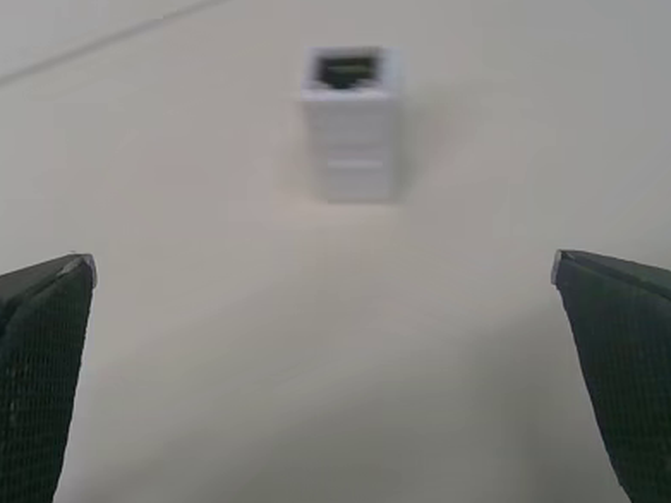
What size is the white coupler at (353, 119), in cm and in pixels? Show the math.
Physical size ≈ 3.6 cm
Opposite edges: (351, 47), (357, 203)
Size in the image = √((357 - 351)² + (203 - 47)²) = 156 px
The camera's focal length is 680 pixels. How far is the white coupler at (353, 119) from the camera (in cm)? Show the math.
Distance = focal length · physical size / size in the image = 680 · 3.6 / 156 = 15.7 cm
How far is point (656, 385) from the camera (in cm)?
7.4
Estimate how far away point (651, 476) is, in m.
0.08
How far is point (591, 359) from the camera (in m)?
0.09
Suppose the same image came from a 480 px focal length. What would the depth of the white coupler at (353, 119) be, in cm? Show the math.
Distance = focal length · physical size / size in the image = 480 · 3.6 / 156 = 11.1 cm
